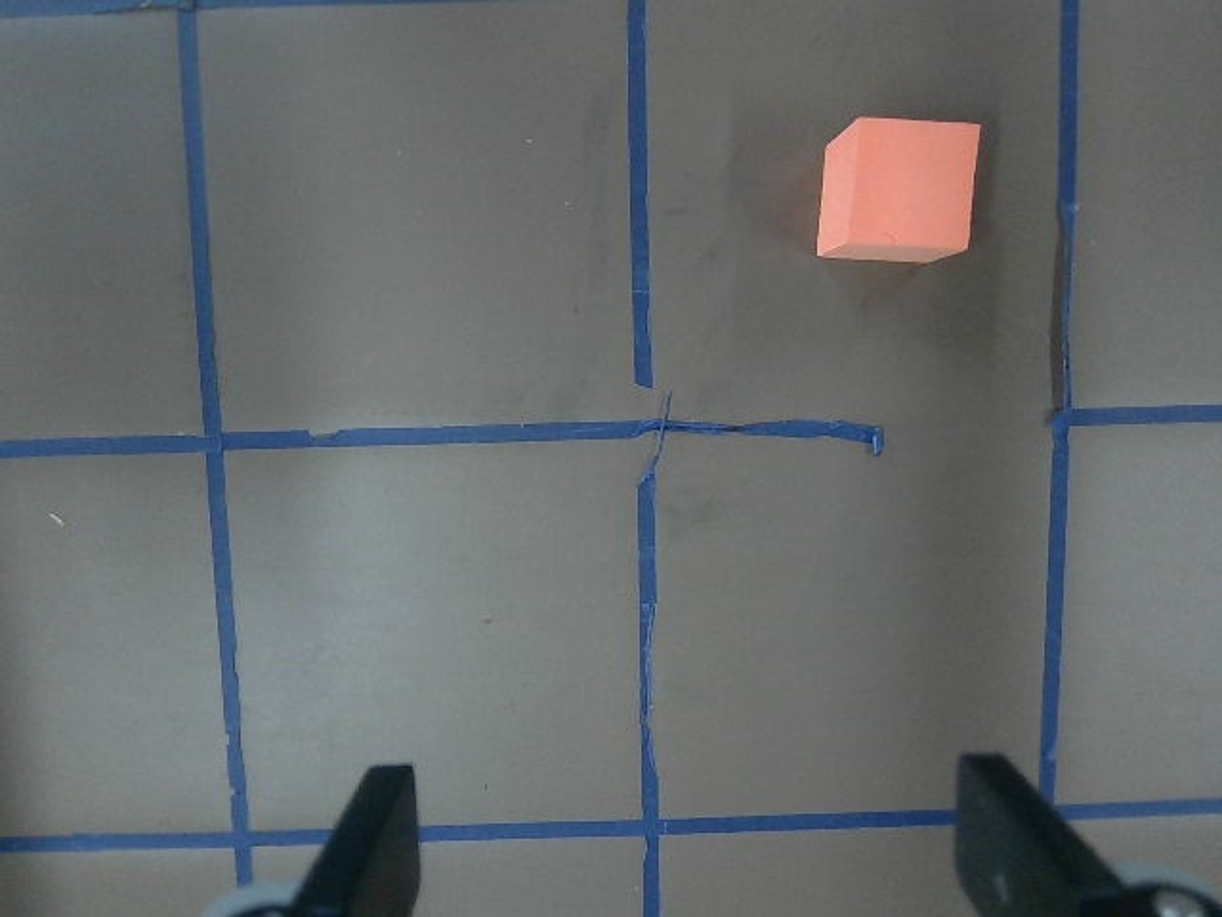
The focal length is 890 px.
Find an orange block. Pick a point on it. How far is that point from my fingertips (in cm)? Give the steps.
Where the fingertips would meet: at (680, 781), depth: about 16.0 cm
Orange block: at (898, 176), depth: about 42.7 cm
Forward = object depth - fingertip depth = 42.7 - 16.0 = 26.7 cm
Right of the fingertips: about 12.5 cm
Down from the fingertips: about -19.5 cm
Straight-line distance = sqrt(forward^2 + right^2 + down^2) = sqrt(26.7^2 + 12.5^2 + (-19.5)^2) = 35.3 cm
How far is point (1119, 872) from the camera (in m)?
0.54
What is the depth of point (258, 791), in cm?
52.6
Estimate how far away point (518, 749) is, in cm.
52.4
